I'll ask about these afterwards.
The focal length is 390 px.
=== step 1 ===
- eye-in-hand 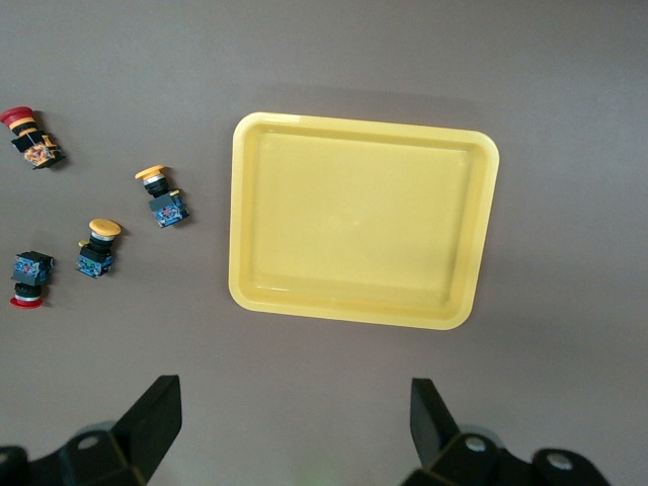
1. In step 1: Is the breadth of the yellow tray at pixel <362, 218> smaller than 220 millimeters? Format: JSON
{"estimate": false}
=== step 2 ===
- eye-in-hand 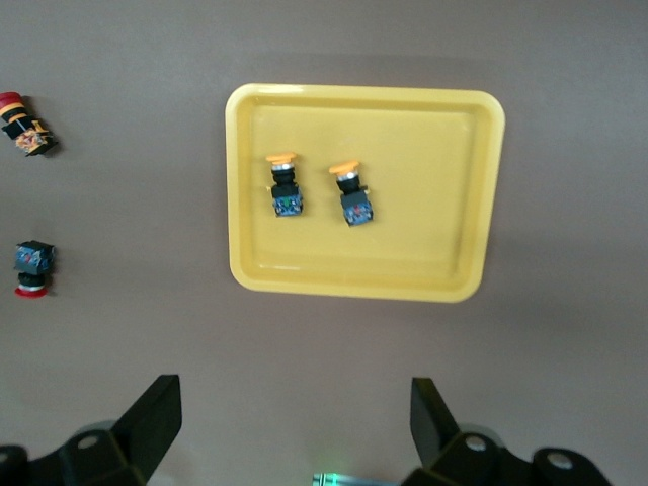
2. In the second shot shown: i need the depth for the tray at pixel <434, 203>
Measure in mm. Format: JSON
{"estimate_mm": 514}
